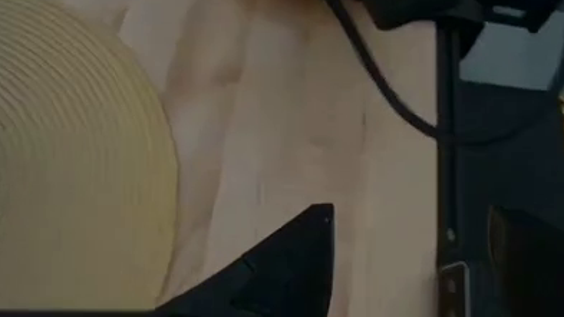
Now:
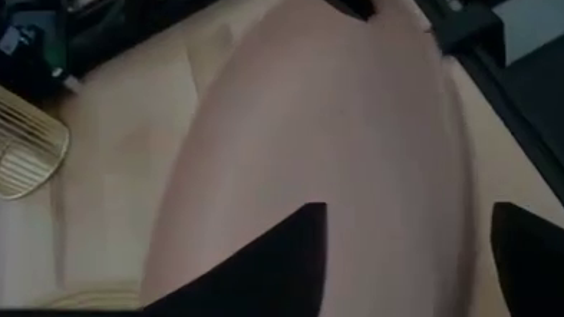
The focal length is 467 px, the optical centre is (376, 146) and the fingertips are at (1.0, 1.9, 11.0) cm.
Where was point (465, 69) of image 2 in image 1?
[436, 36]
